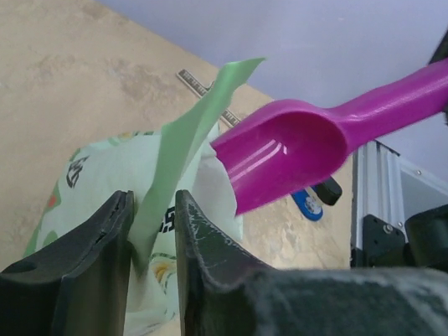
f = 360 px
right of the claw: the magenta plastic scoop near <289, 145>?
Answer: Yes
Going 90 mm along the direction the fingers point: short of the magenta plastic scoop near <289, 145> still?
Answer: No
